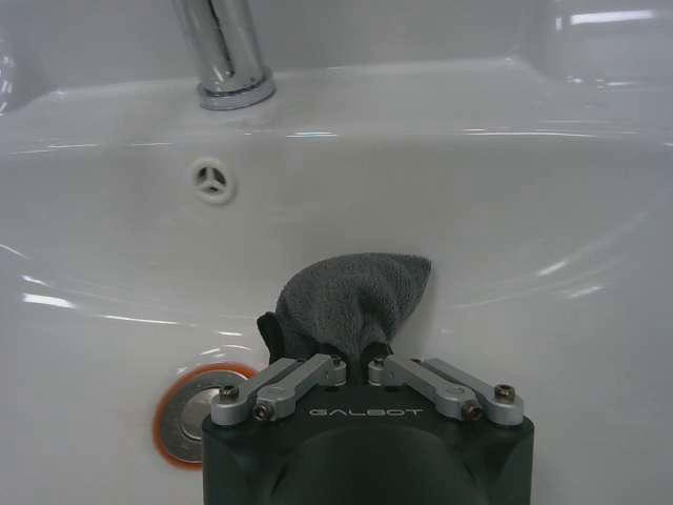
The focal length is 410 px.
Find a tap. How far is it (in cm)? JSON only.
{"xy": [237, 79], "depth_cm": 24.5}
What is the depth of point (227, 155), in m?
0.230
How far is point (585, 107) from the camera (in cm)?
20.0
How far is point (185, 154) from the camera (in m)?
0.235
